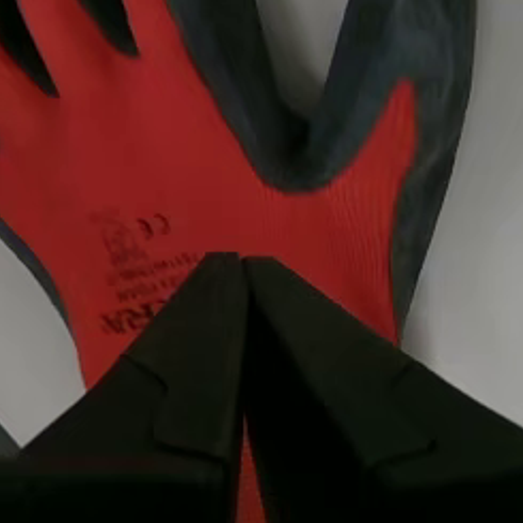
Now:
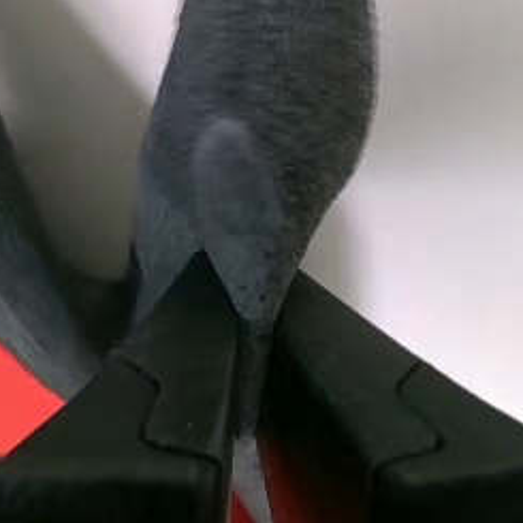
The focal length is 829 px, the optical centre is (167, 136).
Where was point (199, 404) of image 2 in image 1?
on the gripper
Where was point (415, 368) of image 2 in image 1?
on the gripper
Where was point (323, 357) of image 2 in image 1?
on the gripper
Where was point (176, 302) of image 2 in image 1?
on the gripper
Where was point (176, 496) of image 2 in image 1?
on the gripper
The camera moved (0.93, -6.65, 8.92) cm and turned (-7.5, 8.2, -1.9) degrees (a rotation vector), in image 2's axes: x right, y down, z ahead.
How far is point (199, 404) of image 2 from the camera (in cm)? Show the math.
In image 1: it moves with the camera, so can't triangulate
Depth ≈ 6.5 cm
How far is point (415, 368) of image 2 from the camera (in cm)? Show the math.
In image 1: it moves with the camera, so can't triangulate
Depth ≈ 7.2 cm
